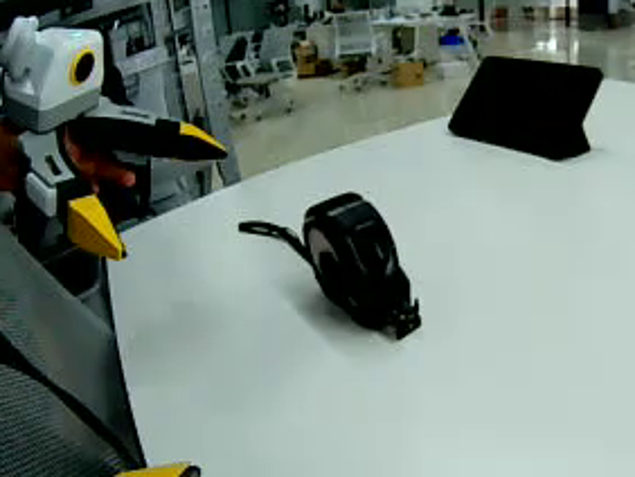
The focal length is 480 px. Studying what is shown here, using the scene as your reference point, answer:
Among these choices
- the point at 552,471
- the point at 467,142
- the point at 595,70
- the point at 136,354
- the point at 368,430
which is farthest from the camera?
the point at 467,142

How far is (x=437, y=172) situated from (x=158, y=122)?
14.23 inches

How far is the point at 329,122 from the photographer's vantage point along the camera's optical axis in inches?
141.51

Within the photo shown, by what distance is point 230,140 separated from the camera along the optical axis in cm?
111.7

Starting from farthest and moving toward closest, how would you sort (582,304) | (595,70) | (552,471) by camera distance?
1. (595,70)
2. (582,304)
3. (552,471)

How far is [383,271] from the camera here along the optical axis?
333 millimetres

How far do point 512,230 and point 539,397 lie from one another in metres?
0.212

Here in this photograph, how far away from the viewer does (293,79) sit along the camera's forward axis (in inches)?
197.34

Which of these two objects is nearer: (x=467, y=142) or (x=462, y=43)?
(x=467, y=142)

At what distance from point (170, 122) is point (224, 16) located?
18.922 feet

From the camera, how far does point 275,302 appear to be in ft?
1.326

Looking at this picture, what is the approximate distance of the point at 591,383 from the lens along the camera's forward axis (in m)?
0.246

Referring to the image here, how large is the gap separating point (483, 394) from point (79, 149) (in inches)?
14.04

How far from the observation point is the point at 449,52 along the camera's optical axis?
4461 millimetres

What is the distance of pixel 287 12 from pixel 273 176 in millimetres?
5316

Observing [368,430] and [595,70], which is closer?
[368,430]

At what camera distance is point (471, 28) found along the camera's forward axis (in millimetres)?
4675

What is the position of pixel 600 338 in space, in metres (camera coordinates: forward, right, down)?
(0.276, 0.187, 0.070)

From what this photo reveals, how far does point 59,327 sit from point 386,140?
1.825 ft

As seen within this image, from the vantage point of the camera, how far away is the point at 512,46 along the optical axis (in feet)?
14.200

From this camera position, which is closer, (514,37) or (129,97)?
(129,97)

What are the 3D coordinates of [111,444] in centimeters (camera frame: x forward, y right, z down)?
(25.2, -13.3, 11.9)

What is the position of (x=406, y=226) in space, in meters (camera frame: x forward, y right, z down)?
(0.473, 0.089, -0.012)
